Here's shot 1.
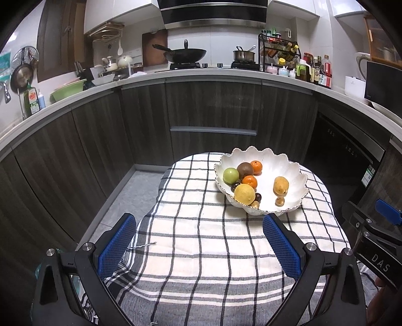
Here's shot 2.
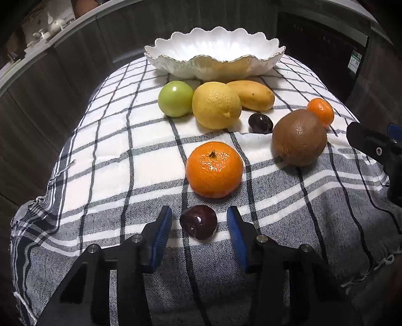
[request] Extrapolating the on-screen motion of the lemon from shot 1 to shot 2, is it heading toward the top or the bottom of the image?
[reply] the top
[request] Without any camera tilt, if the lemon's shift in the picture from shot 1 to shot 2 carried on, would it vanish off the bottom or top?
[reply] top
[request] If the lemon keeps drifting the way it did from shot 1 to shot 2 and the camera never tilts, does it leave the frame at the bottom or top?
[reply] top
